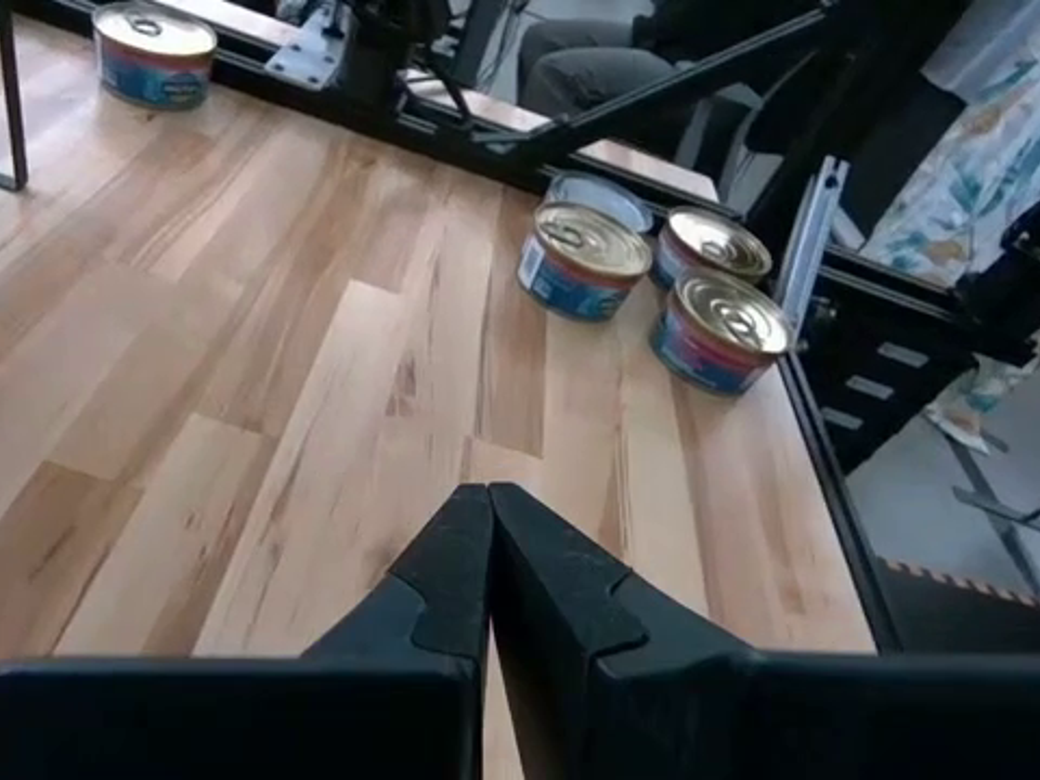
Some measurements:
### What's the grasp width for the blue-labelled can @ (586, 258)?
Roughly 7.6 centimeters.

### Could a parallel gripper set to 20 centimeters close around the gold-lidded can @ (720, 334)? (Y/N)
Y.

